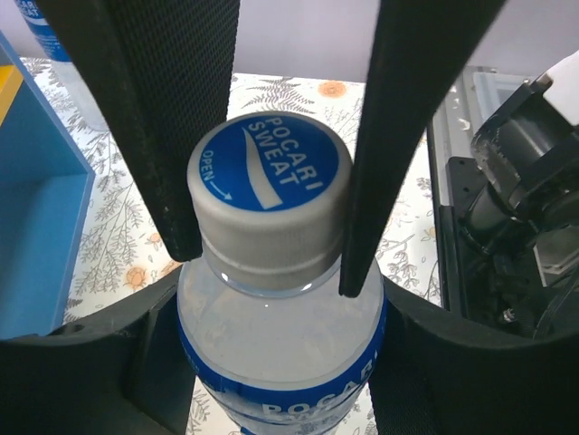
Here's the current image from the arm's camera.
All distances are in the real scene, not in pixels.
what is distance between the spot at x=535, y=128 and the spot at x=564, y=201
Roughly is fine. 52 mm
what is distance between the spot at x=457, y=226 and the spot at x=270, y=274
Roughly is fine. 330 mm
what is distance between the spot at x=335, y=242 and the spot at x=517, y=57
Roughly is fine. 574 mm
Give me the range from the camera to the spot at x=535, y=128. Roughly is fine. 232 mm
